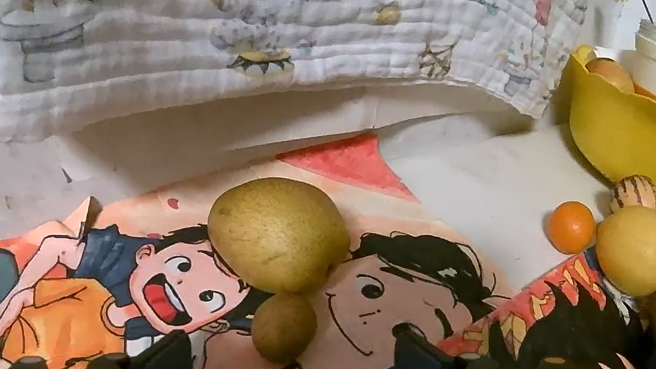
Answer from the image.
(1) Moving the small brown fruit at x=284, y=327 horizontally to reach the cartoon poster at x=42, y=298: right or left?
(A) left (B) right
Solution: (A)
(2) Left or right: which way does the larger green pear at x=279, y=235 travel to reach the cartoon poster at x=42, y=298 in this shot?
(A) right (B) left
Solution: (B)
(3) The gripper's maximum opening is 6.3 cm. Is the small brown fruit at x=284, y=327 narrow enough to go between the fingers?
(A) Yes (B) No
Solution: (A)
